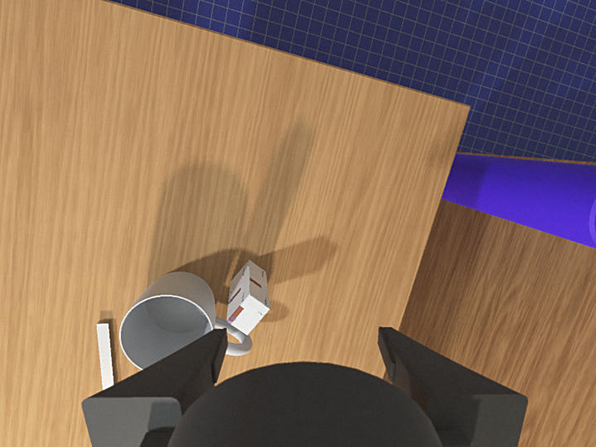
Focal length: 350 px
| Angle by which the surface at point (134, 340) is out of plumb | 2 degrees |
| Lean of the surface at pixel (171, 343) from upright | 6 degrees |
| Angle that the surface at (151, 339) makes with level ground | 85 degrees |
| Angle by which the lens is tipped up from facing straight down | 16 degrees |
